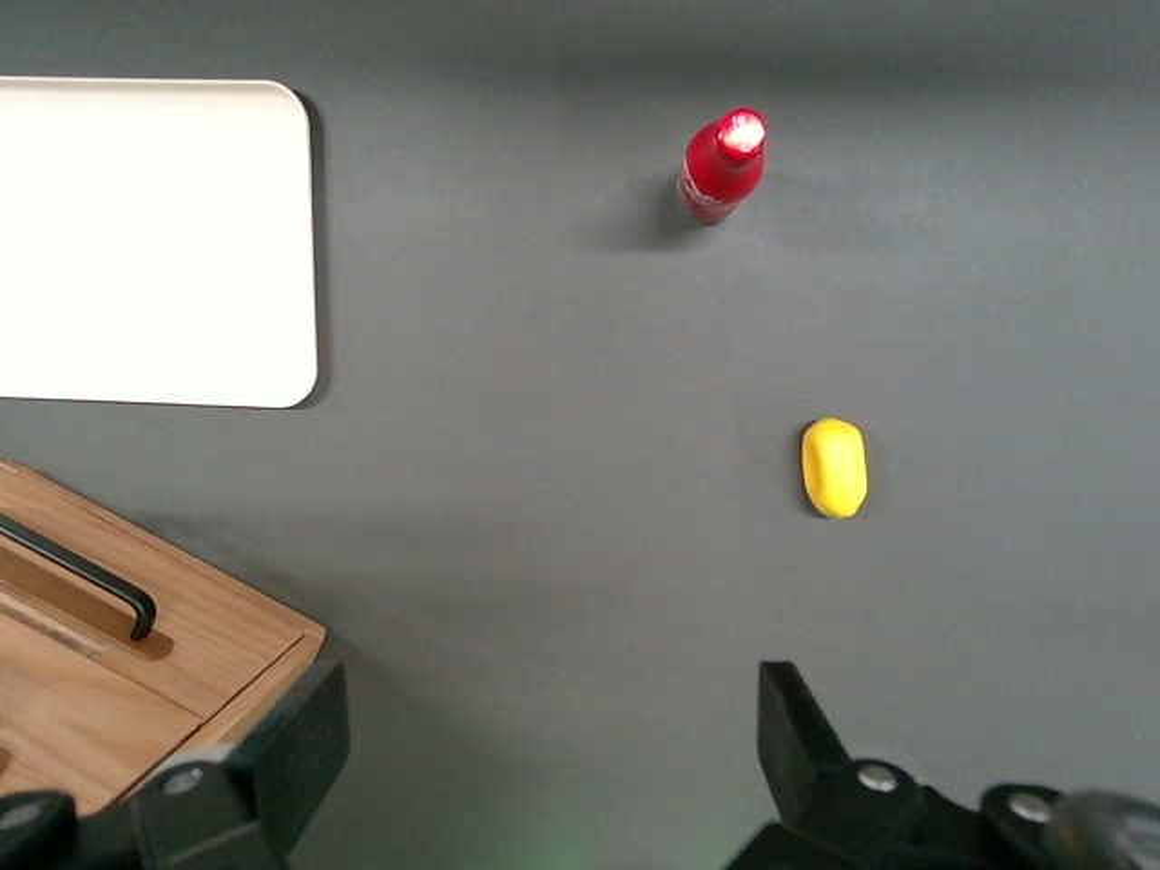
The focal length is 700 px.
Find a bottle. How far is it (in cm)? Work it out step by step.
Location: (722, 167)
Edge pixels: (696, 135), (751, 191)
Apparent size = √((751 − 696)² + (191 − 135)²) = 78 px
Physical size ≈ 5.0 cm
Depth = focal length × physical size ÷ apparent size = 700 × 5.0 ÷ 78 = 44.9 cm
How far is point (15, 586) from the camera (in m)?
0.462
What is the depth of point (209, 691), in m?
0.473
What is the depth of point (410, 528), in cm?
61.5
